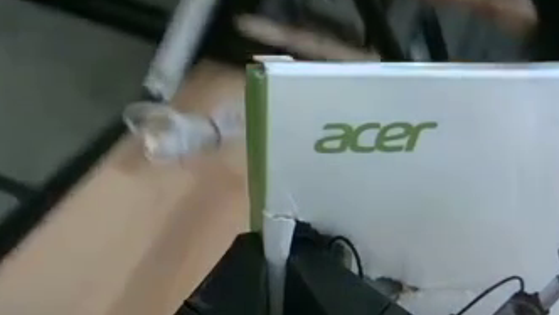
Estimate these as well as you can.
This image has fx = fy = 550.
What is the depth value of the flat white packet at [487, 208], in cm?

11.3

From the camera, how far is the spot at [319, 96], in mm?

100

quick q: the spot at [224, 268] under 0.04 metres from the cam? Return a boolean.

false

